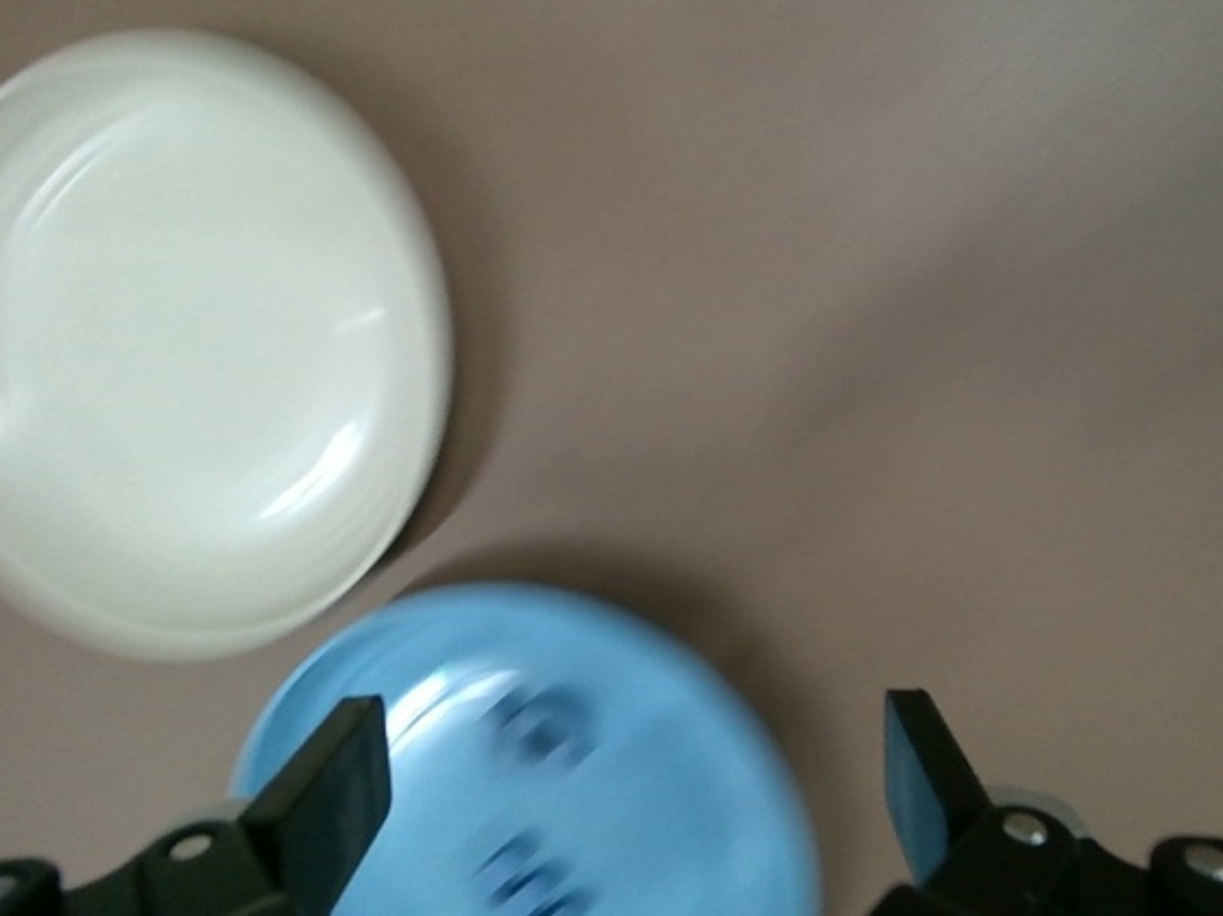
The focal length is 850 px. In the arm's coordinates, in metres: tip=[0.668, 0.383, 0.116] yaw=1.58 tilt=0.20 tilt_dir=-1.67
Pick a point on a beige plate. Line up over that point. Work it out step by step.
Beige plate: at (190, 341)
Spot straight below the gripper: (732, 540)
Error right in the picture ≈ -0.201 m
Error up in the picture ≈ 0.069 m
Picture right, in the arm's axes = (cos(yaw), sin(yaw)) = (cos(1.58), sin(1.58)) = (-0.009, 1.000)
Picture up, in the arm's axes = (-sin(yaw), cos(yaw)) = (-1.000, -0.009)
Move = error right × picture right + error up × picture up = -0.201 × (-0.009, 1.000) + 0.069 × (-1.000, -0.009) = (-0.067, -0.202) m
Target = tip + move = (0.668, 0.383) + (-0.067, -0.202) = (0.601, 0.181) m
Distance to move = √((-0.067)² + (-0.202)²) = 0.213 m
Lined up already (within 0.02 m)? 0.213 ≥ 0.02, so no
